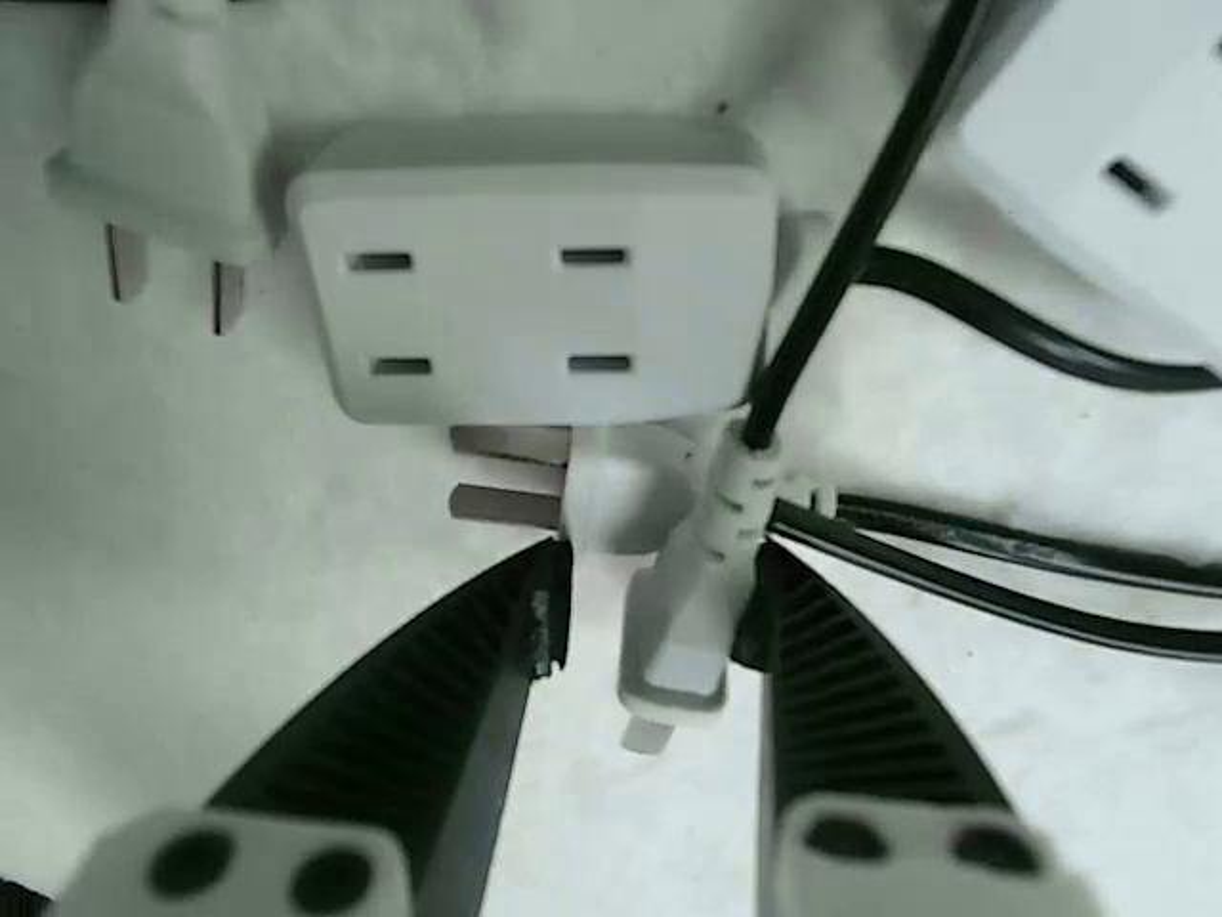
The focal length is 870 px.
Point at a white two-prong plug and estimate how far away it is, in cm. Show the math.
Position in the image: (167, 161)
Opposite edges: (48, 167), (272, 167)
Span in the image = 272 - 48 = 224 px
Actual span ≈ 2.3 cm
Distance from the camera = focal length * actual span / span in the image = 870 * 2.3 / 224 = 8.9 cm
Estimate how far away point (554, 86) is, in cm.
9.7
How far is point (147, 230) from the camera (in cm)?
9.6
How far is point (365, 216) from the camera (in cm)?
8.7
